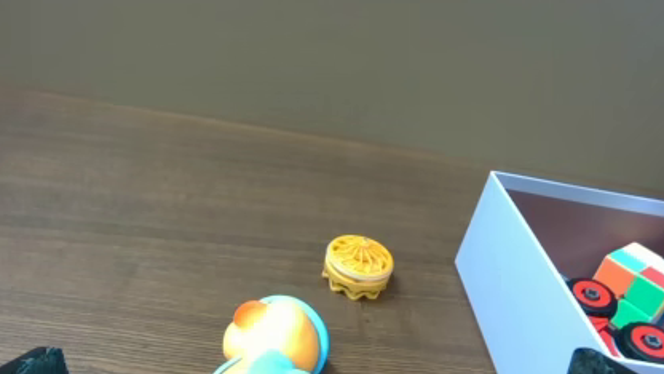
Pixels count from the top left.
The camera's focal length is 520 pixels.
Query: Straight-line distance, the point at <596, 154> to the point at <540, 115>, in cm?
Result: 9.9 cm
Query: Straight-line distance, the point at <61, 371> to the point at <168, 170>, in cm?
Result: 41.0 cm
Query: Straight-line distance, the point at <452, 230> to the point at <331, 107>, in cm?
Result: 21.6 cm
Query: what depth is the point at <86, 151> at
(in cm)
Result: 48.9 cm
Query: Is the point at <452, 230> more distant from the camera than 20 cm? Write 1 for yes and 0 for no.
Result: 1
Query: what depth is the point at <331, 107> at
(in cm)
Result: 61.7 cm
